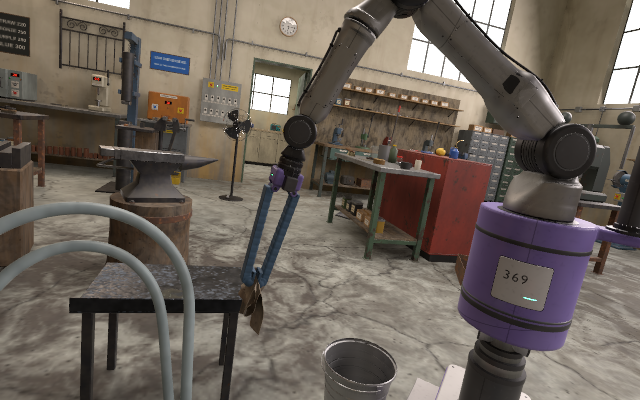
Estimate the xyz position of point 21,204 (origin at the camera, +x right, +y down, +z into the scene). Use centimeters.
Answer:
(-176.5, 2.7, 211.7)

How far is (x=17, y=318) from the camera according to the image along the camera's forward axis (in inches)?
66.75

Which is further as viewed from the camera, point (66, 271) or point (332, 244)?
point (332, 244)

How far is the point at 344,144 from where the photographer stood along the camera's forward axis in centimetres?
654.9

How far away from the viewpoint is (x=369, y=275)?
9.448 feet

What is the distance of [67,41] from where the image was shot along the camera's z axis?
514.2cm

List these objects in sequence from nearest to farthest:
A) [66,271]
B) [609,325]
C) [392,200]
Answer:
[66,271], [609,325], [392,200]

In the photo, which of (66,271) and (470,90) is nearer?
(66,271)

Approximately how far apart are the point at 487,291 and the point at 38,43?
21.366 ft

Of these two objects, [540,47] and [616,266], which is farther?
[540,47]

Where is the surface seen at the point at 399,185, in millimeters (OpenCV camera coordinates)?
(901, -164, 4055)

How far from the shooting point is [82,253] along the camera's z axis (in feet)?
8.189

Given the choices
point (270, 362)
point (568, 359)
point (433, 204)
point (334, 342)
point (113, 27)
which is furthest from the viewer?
point (113, 27)

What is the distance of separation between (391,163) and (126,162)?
3103mm

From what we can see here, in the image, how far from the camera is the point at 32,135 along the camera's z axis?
5.283 m

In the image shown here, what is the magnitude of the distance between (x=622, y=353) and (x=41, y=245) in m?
3.913

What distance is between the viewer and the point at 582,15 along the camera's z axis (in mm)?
6790

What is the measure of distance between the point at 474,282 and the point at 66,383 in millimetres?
1516

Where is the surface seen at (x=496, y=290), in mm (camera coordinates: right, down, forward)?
(473, 242, 959)

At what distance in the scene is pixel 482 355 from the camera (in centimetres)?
107.0

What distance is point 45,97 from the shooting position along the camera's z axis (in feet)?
17.131

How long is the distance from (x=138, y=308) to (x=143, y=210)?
1.099 metres

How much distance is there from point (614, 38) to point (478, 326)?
25.086 feet
